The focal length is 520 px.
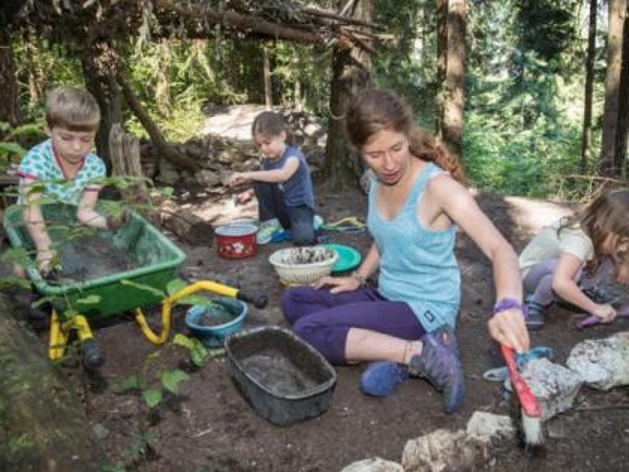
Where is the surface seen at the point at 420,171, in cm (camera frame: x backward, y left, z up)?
(-258, -53, 32)

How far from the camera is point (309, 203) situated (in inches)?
197

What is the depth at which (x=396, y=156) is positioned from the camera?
2.39 meters

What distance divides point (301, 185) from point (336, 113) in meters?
2.43

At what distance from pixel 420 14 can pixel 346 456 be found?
16.0 meters

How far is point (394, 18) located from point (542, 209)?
867 centimetres

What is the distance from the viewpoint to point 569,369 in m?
2.64

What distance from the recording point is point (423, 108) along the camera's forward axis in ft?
42.6

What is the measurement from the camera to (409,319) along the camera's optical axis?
2.73 meters

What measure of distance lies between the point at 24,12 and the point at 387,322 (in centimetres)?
364

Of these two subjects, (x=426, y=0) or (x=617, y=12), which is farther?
(x=426, y=0)

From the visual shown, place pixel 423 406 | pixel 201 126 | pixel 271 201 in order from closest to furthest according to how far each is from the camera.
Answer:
pixel 423 406
pixel 271 201
pixel 201 126

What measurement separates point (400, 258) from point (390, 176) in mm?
492

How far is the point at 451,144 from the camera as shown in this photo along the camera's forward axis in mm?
9260

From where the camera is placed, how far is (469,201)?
231 cm

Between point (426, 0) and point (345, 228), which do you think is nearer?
point (345, 228)

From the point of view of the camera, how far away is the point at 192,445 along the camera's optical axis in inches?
90.5

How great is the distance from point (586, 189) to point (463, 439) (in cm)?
696

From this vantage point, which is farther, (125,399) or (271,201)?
(271,201)

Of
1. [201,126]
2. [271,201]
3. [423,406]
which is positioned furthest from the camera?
[201,126]

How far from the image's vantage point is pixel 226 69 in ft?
40.6

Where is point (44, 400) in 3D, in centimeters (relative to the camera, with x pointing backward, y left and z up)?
(-170, 88, -54)

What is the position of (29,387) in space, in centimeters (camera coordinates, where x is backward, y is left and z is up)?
(-175, 95, -51)
